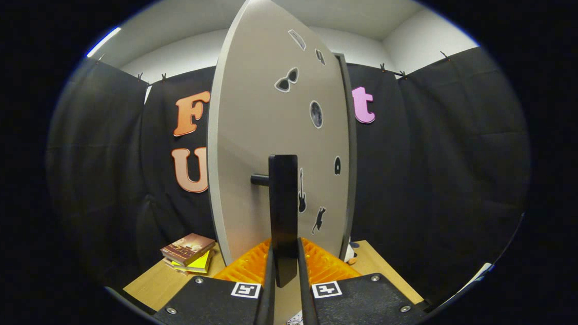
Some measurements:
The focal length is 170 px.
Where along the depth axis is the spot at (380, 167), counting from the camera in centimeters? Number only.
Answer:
90
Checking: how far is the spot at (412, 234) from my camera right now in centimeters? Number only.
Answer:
80
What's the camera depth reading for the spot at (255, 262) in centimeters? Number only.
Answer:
10
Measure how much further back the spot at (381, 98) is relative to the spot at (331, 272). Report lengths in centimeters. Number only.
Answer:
81
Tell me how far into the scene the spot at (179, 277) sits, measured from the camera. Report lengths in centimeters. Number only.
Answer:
42
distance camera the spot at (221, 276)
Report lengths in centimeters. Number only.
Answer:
7
